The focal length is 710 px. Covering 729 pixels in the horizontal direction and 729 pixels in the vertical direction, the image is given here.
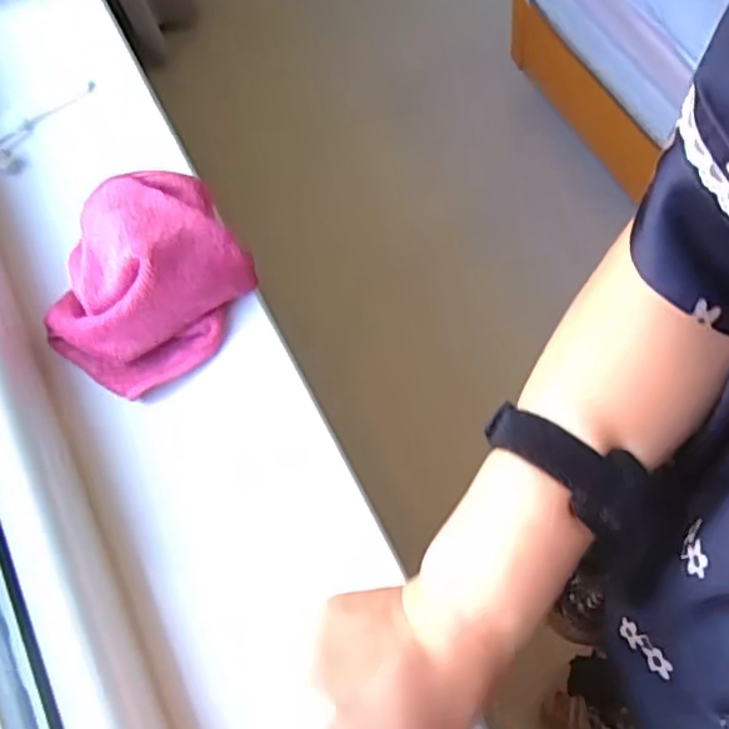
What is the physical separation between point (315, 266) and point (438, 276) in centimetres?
43.1

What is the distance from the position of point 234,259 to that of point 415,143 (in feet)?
5.959

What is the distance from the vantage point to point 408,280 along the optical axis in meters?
2.515

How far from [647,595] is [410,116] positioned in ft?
6.269

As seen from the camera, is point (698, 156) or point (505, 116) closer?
point (698, 156)

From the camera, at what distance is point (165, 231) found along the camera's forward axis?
0.414 m

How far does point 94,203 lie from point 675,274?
1.112 feet

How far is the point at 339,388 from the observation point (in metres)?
2.636

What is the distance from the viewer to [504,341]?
2.646m

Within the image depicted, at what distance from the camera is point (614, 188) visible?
2.269m

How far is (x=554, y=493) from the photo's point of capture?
0.287m

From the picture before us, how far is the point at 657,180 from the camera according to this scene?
0.885 ft

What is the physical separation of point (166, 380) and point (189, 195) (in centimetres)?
12.3

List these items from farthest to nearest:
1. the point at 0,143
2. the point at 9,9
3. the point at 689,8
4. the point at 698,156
the point at 689,8
the point at 9,9
the point at 0,143
the point at 698,156

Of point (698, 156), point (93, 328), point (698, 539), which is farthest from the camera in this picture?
point (93, 328)

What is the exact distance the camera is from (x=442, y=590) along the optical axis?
0.997ft

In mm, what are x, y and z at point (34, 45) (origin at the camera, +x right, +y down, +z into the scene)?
(-231, -232, 564)

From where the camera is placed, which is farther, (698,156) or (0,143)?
(0,143)

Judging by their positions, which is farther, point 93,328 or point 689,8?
point 689,8

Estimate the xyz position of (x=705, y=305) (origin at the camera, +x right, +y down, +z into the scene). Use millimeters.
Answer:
(143, -25, 275)

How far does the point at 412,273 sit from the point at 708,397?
2.236 m

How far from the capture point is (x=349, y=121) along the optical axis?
2063 mm

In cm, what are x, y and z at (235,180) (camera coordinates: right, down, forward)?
(-34.8, -53.7, 216.3)
